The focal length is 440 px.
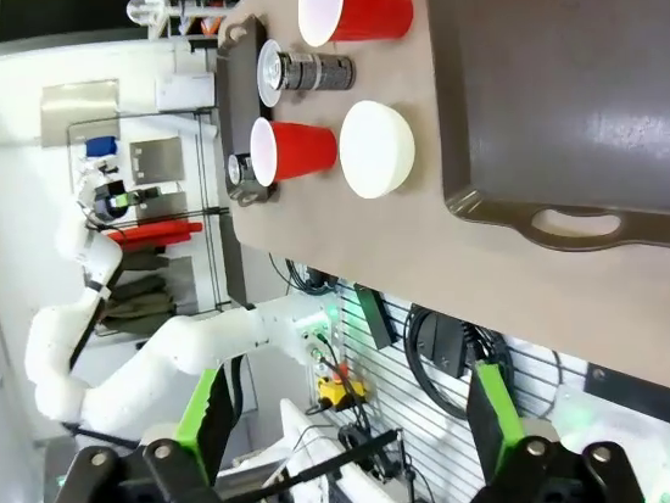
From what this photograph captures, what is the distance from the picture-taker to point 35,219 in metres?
3.487

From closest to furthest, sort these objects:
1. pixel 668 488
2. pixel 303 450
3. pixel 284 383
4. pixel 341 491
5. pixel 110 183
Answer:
pixel 668 488 < pixel 110 183 < pixel 341 491 < pixel 303 450 < pixel 284 383

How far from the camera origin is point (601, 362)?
1.077 feet

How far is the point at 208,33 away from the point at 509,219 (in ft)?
12.244

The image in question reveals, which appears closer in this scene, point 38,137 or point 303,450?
point 303,450

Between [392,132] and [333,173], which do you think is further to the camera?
[333,173]

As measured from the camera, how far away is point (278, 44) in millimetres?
755

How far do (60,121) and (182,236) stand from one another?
5.637 feet

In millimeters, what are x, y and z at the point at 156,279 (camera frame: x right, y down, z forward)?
(-1693, 266, 3961)

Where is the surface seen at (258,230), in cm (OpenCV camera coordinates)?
(-17.3, -4.7, 99.5)

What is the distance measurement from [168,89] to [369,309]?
13.272ft

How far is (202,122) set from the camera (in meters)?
4.364

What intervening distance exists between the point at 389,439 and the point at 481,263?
1.544ft

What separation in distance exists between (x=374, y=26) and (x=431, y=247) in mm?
260

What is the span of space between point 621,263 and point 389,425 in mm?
729

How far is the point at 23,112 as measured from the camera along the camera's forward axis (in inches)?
133.58

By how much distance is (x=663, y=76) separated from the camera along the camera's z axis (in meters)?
0.236

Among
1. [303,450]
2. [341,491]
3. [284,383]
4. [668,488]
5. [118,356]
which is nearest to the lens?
[668,488]

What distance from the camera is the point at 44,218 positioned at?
3.534m

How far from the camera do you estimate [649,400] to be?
0.378m

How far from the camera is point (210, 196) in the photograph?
4401 millimetres

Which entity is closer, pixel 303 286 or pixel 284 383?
pixel 303 286

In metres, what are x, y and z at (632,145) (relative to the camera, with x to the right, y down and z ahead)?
(0.224, -0.080, 0.273)
